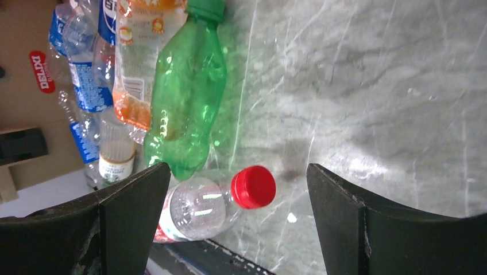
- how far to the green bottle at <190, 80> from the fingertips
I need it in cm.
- 8.9 cm.
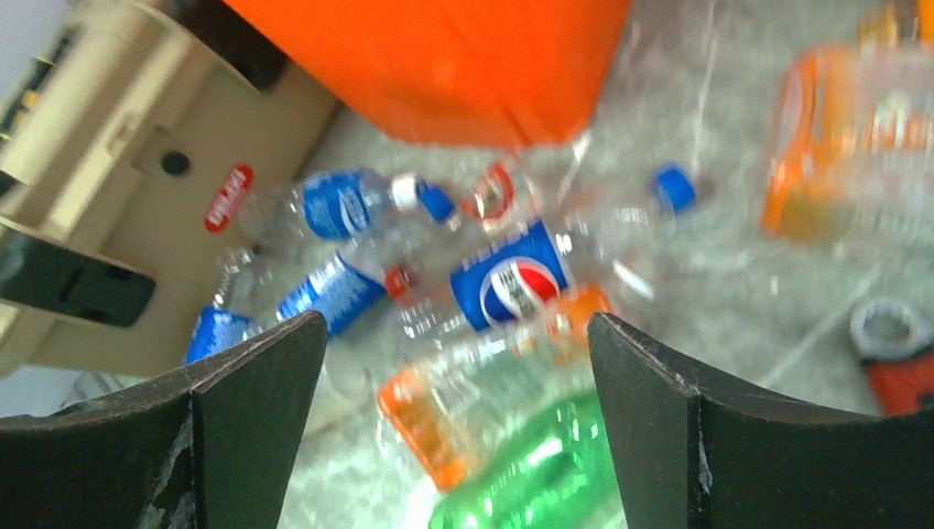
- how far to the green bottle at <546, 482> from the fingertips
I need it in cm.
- 15.6 cm.
